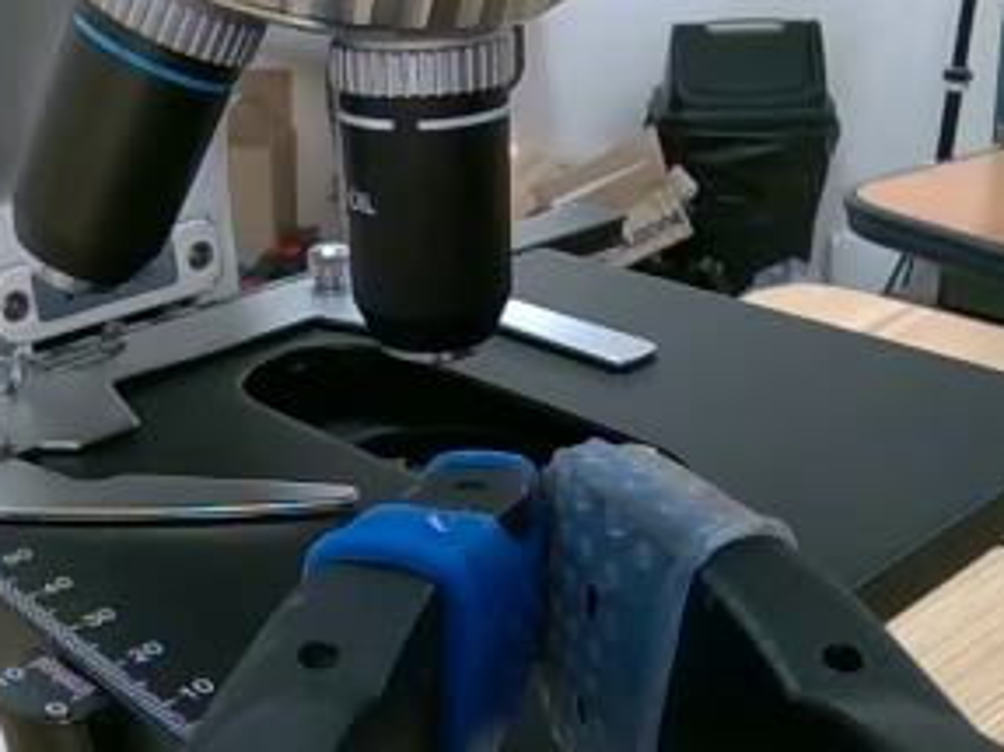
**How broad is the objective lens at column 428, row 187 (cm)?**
About 2.0 cm, judging by the image.

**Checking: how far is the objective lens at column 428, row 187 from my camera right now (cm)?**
Its depth is about 17.1 cm.

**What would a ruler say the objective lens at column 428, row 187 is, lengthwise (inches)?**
Around 1.6 in, longest side.

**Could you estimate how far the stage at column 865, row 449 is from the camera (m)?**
Roughly 0.182 m from the viewpoint.

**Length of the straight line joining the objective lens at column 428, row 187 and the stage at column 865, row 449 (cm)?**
They're about 6.7 cm apart.

